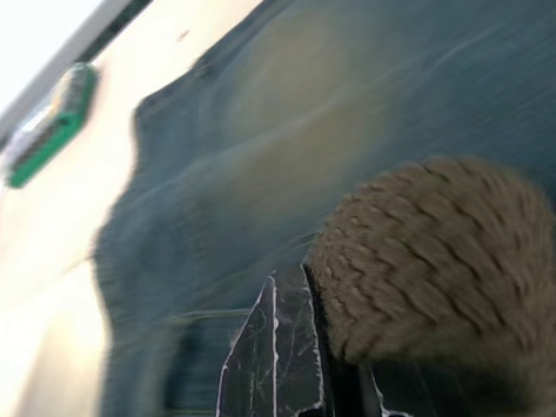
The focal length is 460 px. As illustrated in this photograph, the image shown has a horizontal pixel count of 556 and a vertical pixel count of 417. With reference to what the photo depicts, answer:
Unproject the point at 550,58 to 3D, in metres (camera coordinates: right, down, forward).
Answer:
(0.083, -0.046, 0.140)

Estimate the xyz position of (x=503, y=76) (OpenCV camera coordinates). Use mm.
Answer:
(73, -43, 149)

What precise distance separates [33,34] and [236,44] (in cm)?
54.3

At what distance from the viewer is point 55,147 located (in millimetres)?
504

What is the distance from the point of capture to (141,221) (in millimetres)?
281

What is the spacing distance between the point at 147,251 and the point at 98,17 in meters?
0.557

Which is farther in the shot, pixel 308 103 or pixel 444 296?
pixel 308 103

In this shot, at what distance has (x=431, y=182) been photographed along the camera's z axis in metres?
0.071

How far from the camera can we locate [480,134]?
0.147 m

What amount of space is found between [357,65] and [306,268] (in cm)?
15.7

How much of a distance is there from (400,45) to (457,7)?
0.086ft

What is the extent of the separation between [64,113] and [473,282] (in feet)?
1.700

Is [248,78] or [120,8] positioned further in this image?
[120,8]

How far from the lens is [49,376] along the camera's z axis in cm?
28.5

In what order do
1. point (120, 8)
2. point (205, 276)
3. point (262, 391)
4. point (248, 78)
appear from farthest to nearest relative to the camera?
1. point (120, 8)
2. point (248, 78)
3. point (205, 276)
4. point (262, 391)

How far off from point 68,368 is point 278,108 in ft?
0.643

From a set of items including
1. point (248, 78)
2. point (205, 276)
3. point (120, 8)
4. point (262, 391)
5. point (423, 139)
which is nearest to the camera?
point (262, 391)

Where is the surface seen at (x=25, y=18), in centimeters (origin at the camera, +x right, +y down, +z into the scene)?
(-36.9, -27.7, 68.5)

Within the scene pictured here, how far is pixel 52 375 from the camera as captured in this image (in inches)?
11.16

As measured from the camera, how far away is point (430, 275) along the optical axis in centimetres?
6.1

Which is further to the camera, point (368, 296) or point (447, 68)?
point (447, 68)

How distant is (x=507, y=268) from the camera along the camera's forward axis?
0.061 metres

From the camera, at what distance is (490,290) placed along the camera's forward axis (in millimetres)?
60
